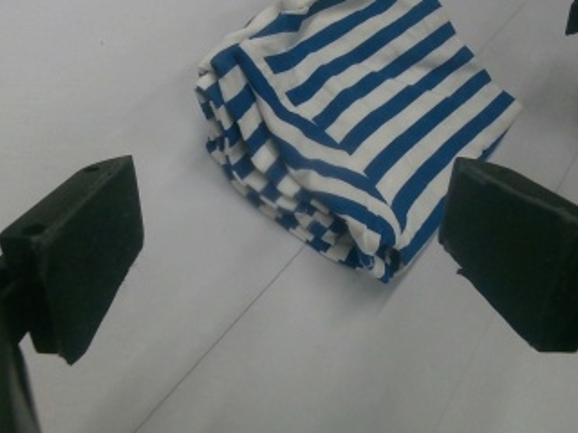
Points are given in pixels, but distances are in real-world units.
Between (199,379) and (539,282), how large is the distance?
4.81 inches

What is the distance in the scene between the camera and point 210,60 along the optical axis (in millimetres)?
165

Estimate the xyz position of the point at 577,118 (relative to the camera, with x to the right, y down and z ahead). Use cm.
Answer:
(20.2, -6.9, 28.6)

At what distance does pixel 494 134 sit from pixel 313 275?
5.34 inches

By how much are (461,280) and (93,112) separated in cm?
20.5

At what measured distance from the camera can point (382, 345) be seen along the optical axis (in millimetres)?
176

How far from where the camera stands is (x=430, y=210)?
185 mm

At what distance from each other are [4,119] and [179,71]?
0.301 ft

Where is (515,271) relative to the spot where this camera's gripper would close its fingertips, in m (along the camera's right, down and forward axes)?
(0.048, 0.016, -0.026)

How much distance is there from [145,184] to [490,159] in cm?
20.2

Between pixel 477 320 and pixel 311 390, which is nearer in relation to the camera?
pixel 311 390

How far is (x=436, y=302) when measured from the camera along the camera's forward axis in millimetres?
193

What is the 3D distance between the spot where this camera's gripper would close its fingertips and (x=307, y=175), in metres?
0.08

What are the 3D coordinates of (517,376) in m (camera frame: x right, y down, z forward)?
(0.106, 0.074, 0.187)

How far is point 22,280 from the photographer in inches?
2.59

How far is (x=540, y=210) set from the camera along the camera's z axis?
3.00 inches

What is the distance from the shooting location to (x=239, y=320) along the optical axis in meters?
0.17

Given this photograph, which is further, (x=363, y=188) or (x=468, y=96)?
(x=468, y=96)

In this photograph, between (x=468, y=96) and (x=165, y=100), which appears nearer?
(x=165, y=100)

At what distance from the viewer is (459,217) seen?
3.80 inches

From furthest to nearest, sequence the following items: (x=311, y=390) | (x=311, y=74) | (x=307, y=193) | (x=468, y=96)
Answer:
(x=468, y=96)
(x=311, y=74)
(x=307, y=193)
(x=311, y=390)

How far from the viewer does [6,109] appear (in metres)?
0.18

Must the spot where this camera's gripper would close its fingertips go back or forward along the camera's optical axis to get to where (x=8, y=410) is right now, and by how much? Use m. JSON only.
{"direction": "back", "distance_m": 0.066}

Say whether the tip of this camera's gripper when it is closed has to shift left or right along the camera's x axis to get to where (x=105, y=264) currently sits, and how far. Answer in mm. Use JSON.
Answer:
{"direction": "left", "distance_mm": 39}

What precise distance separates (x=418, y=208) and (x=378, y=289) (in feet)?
0.14

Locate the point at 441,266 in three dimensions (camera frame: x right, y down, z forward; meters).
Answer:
(0.077, 0.025, 0.203)

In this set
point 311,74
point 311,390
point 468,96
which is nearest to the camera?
point 311,390
